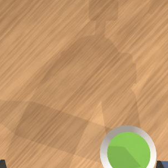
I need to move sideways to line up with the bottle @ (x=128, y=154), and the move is 31 millimetres right.
